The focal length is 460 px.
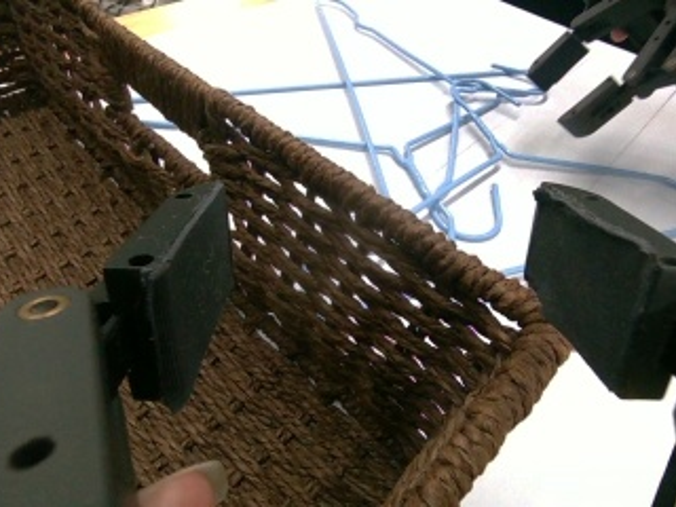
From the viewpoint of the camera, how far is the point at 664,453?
211 mm

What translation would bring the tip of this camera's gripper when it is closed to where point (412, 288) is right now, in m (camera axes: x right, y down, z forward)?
(0.015, 0.015, 0.032)

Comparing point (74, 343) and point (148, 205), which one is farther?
point (148, 205)

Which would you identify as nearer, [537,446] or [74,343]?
[74,343]

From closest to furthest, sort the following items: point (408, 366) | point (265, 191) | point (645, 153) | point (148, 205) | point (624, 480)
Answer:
1. point (408, 366)
2. point (265, 191)
3. point (624, 480)
4. point (148, 205)
5. point (645, 153)

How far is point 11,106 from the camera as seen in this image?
33.2 centimetres

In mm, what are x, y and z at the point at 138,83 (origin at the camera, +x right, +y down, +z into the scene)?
(-91, -78, 212)

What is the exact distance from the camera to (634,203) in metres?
0.337

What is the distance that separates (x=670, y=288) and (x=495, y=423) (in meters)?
0.041

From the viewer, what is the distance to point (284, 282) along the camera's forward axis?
0.627 feet

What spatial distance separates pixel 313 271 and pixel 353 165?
177 mm

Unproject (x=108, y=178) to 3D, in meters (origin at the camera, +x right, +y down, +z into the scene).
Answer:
(-0.147, -0.048, 0.298)

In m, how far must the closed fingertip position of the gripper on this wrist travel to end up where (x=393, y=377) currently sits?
0.077

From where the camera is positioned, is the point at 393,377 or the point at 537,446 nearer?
the point at 393,377

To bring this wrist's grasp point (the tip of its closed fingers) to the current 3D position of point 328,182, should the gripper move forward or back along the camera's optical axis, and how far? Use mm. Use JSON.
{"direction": "forward", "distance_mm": 38}

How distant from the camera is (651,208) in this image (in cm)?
33.5

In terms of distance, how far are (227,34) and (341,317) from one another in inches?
15.12

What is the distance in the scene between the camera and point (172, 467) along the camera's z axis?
18.8cm

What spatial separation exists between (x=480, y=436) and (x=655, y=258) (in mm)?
46

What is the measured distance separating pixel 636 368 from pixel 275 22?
49.5cm

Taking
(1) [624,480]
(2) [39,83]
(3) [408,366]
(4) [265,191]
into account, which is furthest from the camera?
(2) [39,83]

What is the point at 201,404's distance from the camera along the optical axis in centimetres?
20.7

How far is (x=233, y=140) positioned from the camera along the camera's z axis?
0.181m

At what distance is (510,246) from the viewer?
0.967ft

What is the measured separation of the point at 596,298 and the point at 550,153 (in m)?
0.324

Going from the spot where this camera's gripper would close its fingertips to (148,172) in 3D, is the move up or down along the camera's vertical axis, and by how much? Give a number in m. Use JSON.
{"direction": "up", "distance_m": 0.037}

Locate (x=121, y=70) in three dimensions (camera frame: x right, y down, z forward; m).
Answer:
(-0.103, -0.087, 0.220)
